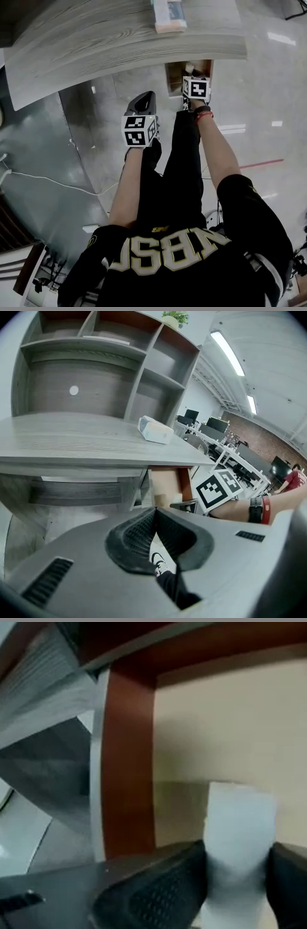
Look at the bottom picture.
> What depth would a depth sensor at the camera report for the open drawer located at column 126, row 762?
Approximately 6.0 in.
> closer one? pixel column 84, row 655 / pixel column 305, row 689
Pixel column 305, row 689 is the nearer one.
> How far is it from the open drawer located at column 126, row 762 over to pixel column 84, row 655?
approx 3.2 in
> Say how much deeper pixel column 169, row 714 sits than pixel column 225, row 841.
3.2 in farther.
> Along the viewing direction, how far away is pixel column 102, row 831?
Depth: 5.3 in.
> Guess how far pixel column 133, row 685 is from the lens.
6.2 in.
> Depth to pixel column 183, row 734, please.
That's 6.2 in.
